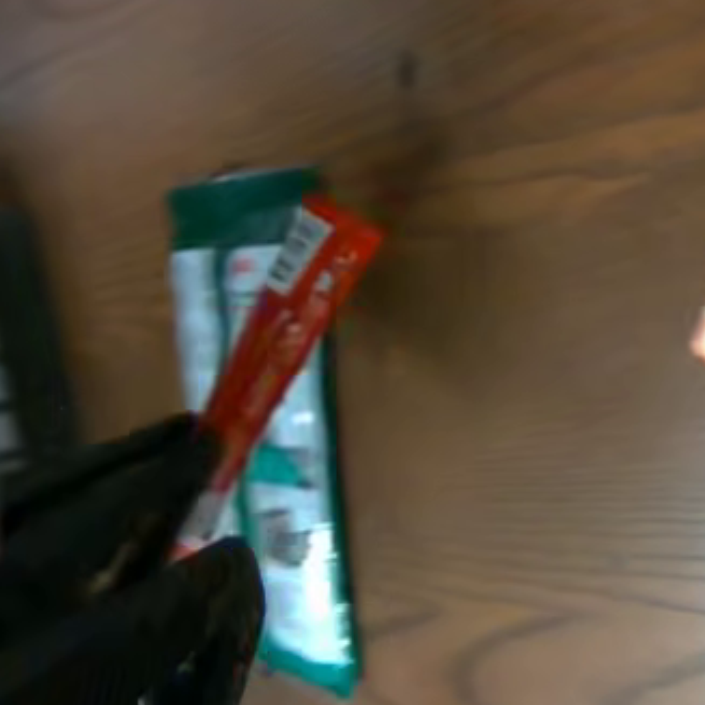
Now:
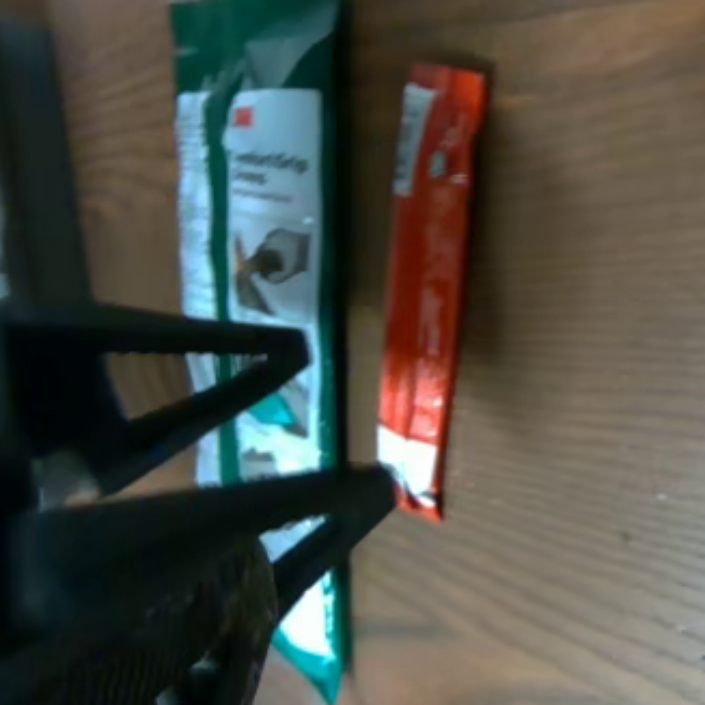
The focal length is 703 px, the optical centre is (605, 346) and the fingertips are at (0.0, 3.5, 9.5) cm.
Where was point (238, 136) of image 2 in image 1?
[237, 280]
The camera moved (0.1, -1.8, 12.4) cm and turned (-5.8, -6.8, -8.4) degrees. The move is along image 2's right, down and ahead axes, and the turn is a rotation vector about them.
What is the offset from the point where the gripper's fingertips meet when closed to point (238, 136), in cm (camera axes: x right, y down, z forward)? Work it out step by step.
Match in image 1: (237, 280)
Lens distortion: small
With the camera's turn undone = (237, 280) rotated by (5.8, 6.8, 8.4) degrees = (350, 167)
Shift in x = 350 - 238 = 112 px
Pixels from centre = 350 - 605 = -255 px
Depth = (focal length × move right - pixels from centre × move ahead) / shift = (703 × 0.1 - (-255) × 12.4) / 112 = (70.3 - (-3162)) / 112 = 3232.3 / 112 = 28.9 cm
Right of the camera ≈ -15.3 cm
Down from the camera ≈ -8.7 cm
Offset = (right, down, depth) - fingertips = (-15.3, -8.7, 28.9) - (0.0, 3.5, 9.5) = (-15.3, -12.2, 19.4) cm
If I closed now, would that point be between the fingertips? no
